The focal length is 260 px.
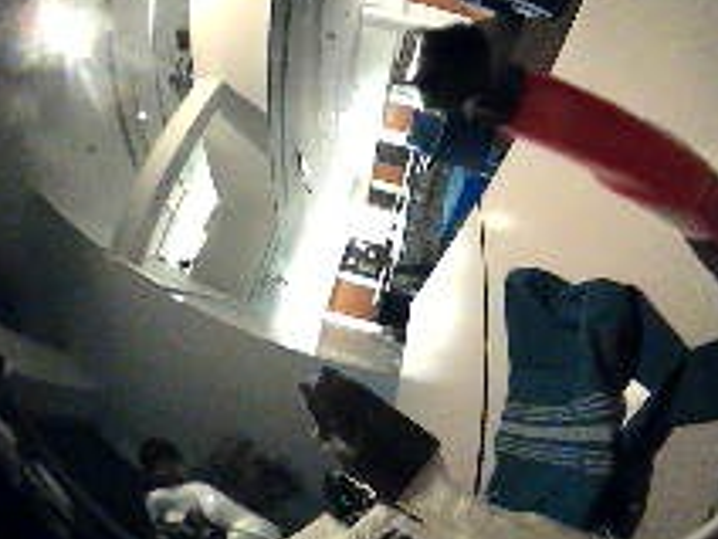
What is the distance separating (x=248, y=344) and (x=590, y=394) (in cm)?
245.2

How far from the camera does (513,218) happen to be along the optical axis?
1.584 feet

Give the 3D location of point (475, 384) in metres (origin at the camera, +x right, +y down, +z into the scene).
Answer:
(0.229, 0.247, 0.486)

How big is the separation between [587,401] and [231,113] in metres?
4.311

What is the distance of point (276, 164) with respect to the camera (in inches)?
151.02

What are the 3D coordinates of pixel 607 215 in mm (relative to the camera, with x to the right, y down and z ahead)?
(303, -51, 222)

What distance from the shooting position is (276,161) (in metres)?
3.776

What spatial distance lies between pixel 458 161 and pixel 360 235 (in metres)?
4.705

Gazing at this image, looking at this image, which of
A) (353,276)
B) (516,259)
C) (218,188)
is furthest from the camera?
(353,276)

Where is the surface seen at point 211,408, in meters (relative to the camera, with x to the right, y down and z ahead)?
(-1.317, 1.276, 2.048)

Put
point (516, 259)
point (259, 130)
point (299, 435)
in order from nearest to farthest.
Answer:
point (516, 259), point (299, 435), point (259, 130)

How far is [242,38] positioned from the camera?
2.301 metres

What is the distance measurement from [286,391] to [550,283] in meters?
2.273

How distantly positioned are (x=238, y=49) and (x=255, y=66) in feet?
1.157

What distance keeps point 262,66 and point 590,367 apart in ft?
12.678

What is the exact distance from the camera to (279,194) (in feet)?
14.149

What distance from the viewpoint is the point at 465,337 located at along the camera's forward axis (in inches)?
23.82

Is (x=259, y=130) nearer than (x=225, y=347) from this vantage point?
No

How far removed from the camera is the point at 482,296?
0.561 meters

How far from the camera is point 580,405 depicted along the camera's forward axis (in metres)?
0.178

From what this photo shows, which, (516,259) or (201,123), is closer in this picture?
(516,259)

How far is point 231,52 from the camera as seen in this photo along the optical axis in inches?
97.70
